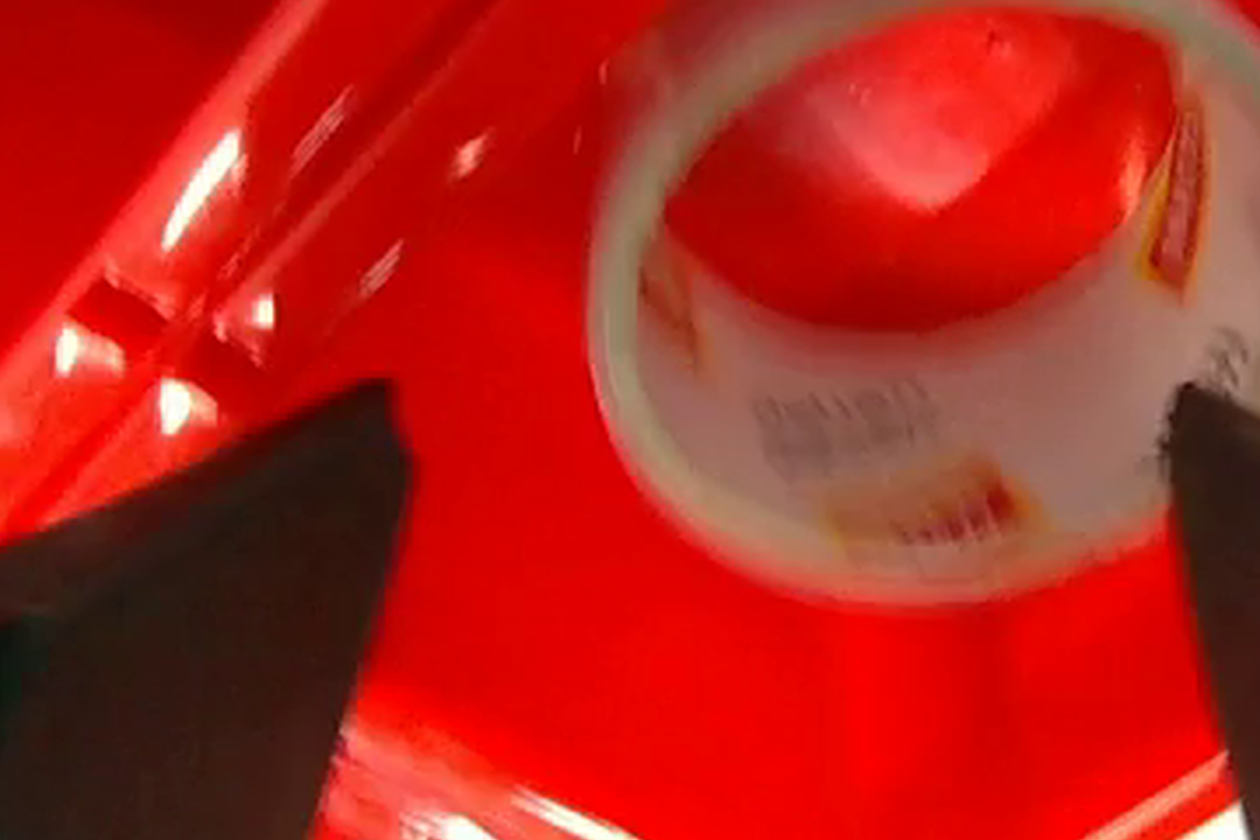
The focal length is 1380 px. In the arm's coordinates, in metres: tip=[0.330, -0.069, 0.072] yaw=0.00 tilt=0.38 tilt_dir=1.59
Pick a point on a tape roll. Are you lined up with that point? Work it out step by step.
Tape roll: at (971, 460)
Going straight down, the gripper lands at: (799, 215)
Offset right in the picture ≈ 0.022 m
Offset up in the picture ≈ -0.021 m
Picture right, in the arm's axes = (cos(yaw), sin(yaw)) = (cos(0.00), sin(0.00)) = (1.000, 0.000)
Picture up, in the arm's axes = (-sin(yaw), cos(yaw)) = (0.000, 1.000)
Move = offset right × picture right + offset up × picture up = 0.022 × (1.000, 0.000) + (-0.021) × (0.000, 1.000) = (0.022, -0.021) m
Target = tip + move = (0.330, -0.069) + (0.022, -0.021) = (0.352, -0.090) m
Distance to move = √(0.022² + (-0.021)²) = 0.030 m
Lined up (within 0.02 m)? 0.030 ≥ 0.02, so no
